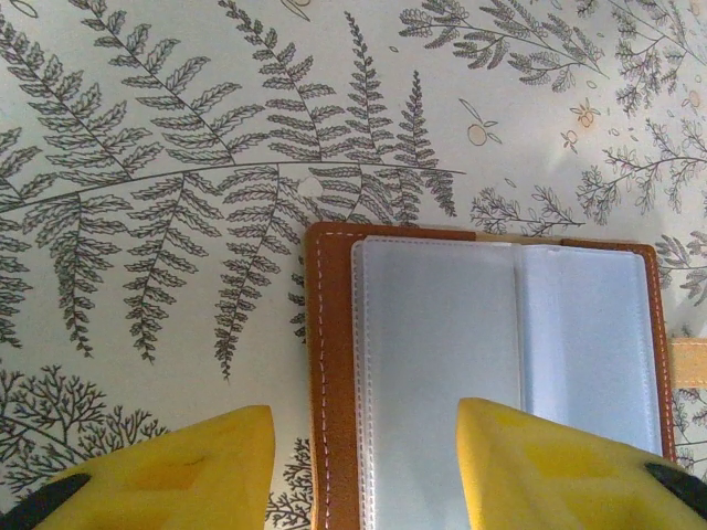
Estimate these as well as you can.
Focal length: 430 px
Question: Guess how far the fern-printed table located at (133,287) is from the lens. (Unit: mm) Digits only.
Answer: 98

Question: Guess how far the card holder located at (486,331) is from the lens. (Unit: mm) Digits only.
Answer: 133

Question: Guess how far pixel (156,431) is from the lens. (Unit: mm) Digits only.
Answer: 97

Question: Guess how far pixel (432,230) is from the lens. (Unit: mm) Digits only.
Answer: 134

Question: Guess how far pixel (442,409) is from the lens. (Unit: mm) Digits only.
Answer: 122

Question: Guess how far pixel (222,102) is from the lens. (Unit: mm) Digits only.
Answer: 112

